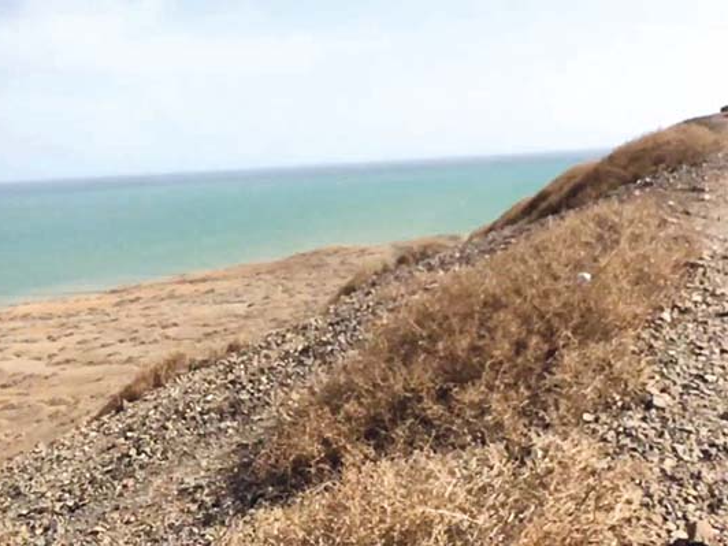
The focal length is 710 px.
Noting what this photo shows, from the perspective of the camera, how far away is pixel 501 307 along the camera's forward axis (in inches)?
230

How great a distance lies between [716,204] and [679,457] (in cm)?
659

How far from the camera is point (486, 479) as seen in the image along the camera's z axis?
146 inches

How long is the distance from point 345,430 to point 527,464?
1.59 m

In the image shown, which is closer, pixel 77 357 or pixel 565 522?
pixel 565 522

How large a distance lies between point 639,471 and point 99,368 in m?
14.9

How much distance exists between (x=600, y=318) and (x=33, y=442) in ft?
30.5

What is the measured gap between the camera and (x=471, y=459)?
4237 millimetres

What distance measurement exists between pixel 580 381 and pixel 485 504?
188 cm

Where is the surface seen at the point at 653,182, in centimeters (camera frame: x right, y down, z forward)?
(491, -153, 1195)

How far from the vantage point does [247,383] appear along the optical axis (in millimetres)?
8322

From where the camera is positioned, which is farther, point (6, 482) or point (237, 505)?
point (6, 482)

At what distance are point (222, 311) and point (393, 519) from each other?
19788mm

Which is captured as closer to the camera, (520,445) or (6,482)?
(520,445)

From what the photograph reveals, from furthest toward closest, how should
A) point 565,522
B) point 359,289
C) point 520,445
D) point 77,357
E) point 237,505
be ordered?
point 77,357
point 359,289
point 237,505
point 520,445
point 565,522

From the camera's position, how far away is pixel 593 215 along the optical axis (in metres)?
8.78

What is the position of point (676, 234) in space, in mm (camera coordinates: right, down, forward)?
(3606, -441, 8121)

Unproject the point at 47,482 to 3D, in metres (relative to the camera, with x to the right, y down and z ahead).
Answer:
(-3.30, 2.19, 7.53)

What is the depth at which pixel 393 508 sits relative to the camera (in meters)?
3.40

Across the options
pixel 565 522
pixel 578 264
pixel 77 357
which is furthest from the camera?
pixel 77 357

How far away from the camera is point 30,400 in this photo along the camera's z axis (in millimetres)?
14505

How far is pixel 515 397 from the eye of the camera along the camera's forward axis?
4941 millimetres

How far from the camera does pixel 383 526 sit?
10.9 feet
